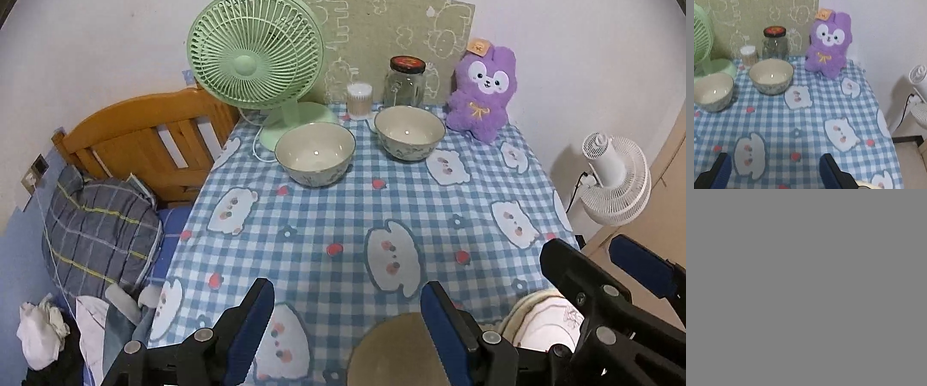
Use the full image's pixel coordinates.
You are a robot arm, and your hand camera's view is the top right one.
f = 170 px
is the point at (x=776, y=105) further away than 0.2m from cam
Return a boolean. True
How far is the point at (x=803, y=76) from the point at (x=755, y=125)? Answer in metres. 0.238m.
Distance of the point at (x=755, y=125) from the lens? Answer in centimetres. 41.0cm.
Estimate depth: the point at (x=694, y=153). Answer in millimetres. 324mm.
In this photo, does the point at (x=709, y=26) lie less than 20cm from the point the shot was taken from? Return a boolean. False
